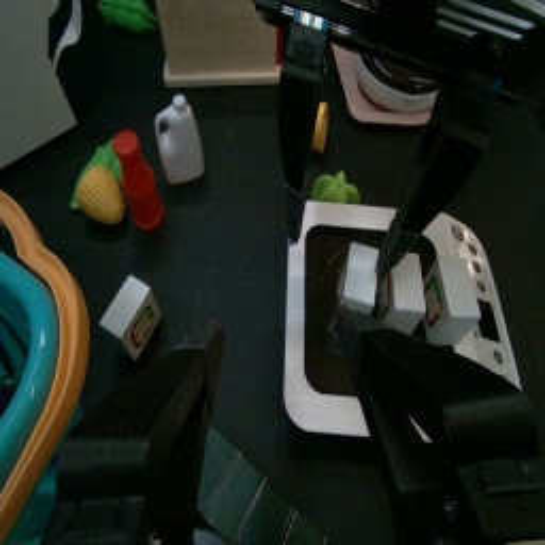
Check: the spot at pixel column 463, row 113 nearer than 7 cm to camera? Reply YES or NO.
NO

What is the distance between the camera and the spot at pixel column 296, row 490? I need it in centimeters.
23.7 cm

Assess if the spot at pixel column 345, row 518 is at a larger distance from the camera than the spot at pixel column 209, row 267. Reply YES or NO.
NO

For my depth test, please say which of the spot at pixel column 265, row 305 and the spot at pixel column 292, row 75 is the farther object.
The spot at pixel column 265, row 305

What's the depth to the spot at pixel column 384, row 77? I need it in centimeters.
38.2 cm

